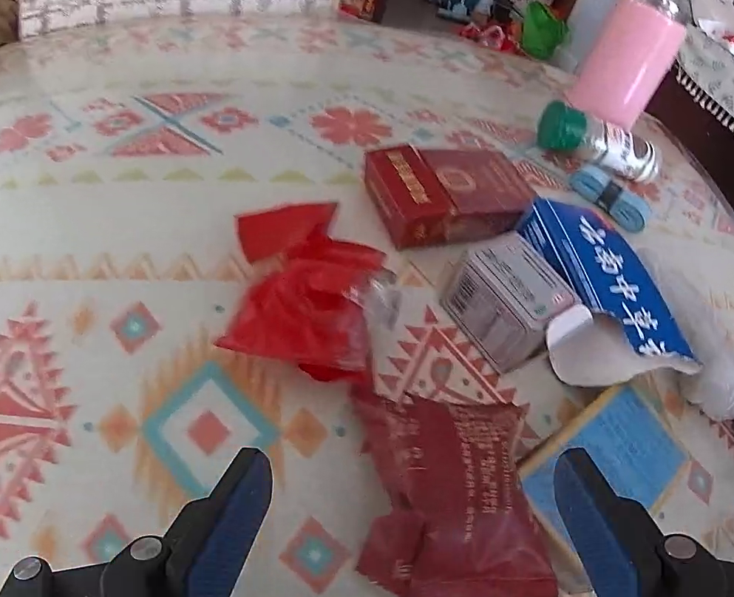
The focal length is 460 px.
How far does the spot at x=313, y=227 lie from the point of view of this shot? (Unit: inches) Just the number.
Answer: 7.8
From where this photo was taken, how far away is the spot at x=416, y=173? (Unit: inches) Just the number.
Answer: 8.9
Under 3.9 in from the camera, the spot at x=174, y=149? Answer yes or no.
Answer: No.
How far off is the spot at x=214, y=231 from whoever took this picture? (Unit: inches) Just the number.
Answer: 8.4
